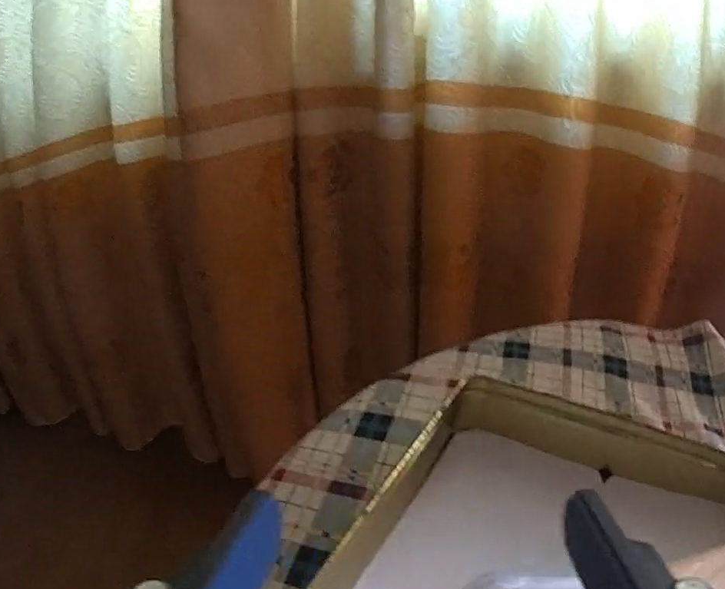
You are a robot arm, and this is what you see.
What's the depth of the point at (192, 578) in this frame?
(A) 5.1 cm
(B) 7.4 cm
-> B
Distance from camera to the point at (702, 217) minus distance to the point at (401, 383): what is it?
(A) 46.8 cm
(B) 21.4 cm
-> B
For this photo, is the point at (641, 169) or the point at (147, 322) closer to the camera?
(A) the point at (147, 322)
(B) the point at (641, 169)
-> B
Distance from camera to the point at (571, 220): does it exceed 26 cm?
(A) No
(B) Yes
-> B
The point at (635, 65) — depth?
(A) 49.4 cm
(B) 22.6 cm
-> A
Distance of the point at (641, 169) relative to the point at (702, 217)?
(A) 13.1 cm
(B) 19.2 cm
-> A
